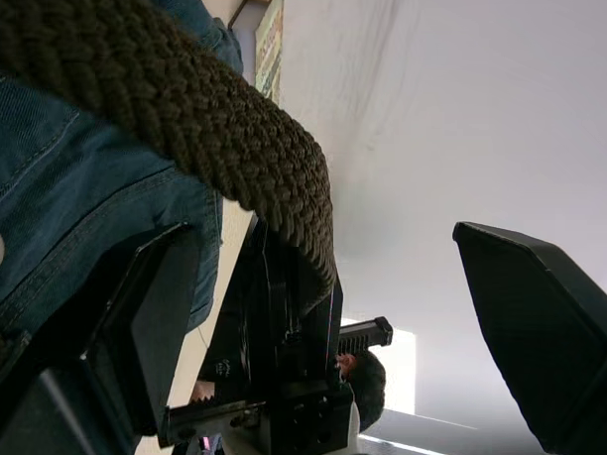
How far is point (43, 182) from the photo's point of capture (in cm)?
18.4

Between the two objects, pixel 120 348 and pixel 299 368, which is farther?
pixel 299 368

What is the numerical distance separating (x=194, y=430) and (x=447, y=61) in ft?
2.099

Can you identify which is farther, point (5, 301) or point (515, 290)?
point (5, 301)

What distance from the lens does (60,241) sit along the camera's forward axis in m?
0.204

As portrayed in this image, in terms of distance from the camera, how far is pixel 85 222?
0.723ft

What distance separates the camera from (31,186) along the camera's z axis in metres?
0.178

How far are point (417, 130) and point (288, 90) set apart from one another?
277mm

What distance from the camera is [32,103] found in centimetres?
16.6

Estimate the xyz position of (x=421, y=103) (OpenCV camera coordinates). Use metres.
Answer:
(0.206, -0.217, 0.683)

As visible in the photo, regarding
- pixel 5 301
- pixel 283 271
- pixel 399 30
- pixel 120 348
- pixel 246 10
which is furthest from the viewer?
pixel 399 30

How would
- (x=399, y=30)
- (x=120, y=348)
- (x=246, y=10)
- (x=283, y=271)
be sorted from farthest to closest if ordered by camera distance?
(x=399, y=30), (x=246, y=10), (x=283, y=271), (x=120, y=348)

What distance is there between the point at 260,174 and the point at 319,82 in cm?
65.0

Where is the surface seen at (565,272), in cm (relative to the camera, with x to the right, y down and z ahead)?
(4.7, 0.8, 6.9)

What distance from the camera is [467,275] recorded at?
100 millimetres

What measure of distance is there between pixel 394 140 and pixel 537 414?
2.393ft

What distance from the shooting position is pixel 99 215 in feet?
0.757

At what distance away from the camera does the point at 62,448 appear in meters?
0.058

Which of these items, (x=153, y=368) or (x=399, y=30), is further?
(x=399, y=30)

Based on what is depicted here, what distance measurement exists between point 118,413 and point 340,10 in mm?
643

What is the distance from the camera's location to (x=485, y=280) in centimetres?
9.0

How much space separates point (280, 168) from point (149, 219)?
0.753 ft

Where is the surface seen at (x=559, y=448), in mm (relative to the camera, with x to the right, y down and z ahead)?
(45, 39, 68)
